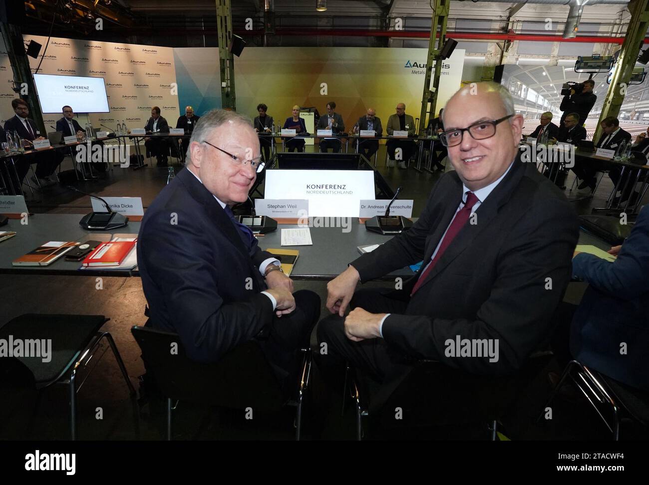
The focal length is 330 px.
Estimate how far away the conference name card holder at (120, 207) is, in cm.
240.0
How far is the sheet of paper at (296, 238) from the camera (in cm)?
218.9
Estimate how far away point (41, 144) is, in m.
5.574
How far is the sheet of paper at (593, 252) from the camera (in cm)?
191.7
